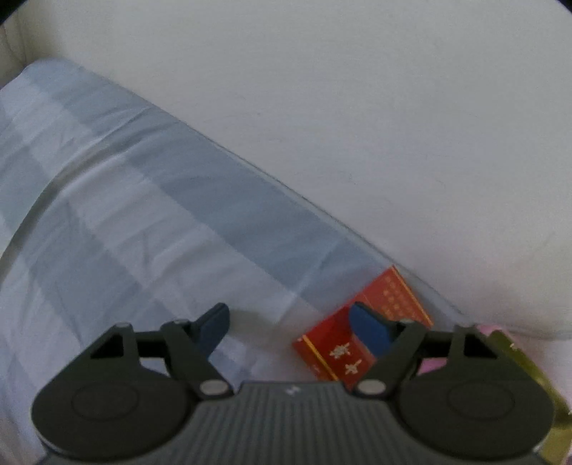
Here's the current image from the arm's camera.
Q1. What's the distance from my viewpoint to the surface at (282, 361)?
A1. About 5.7 in.

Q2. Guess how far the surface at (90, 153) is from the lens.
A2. About 6.2 in.

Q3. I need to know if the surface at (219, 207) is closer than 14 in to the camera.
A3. Yes.

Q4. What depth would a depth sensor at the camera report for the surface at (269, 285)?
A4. About 6.3 in.

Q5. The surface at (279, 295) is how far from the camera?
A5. About 6.2 in.

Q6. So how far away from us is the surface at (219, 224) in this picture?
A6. About 6.5 in.

